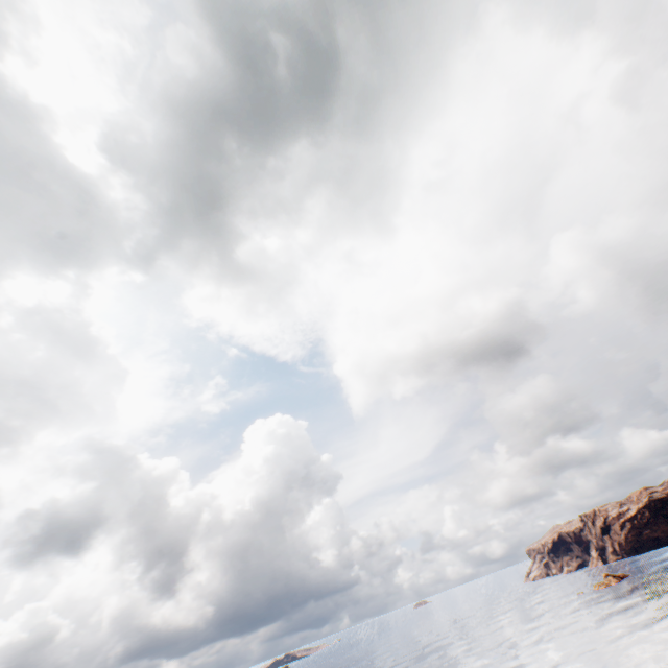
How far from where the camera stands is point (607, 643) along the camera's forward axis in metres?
44.8

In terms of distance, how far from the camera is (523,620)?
256 feet

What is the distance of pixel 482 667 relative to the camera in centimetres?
5512

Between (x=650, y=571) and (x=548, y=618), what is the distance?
96.3 ft

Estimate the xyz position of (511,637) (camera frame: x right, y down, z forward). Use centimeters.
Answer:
(3567, 6077, 6694)

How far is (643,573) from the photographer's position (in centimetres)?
7844

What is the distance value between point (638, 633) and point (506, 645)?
27.1 m

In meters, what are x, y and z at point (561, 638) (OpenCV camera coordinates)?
(36.96, 49.53, 54.38)

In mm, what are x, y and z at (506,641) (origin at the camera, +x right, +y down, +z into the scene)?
(33746, 60050, 65250)

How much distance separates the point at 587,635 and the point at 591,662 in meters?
13.8

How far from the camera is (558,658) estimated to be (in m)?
46.4

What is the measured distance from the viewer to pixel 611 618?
179ft

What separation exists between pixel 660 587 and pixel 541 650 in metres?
29.8

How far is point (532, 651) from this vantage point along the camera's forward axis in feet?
175

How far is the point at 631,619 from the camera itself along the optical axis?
50.4m

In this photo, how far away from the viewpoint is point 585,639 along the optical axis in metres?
49.6
